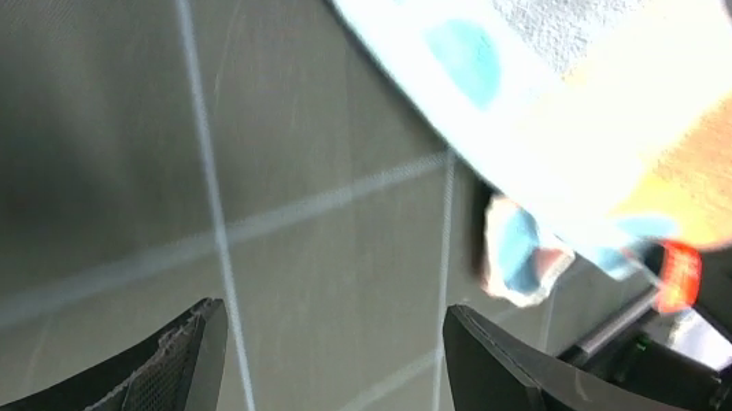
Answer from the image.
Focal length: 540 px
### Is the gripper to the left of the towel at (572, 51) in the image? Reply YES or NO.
YES

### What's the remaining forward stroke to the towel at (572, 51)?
0.092 m

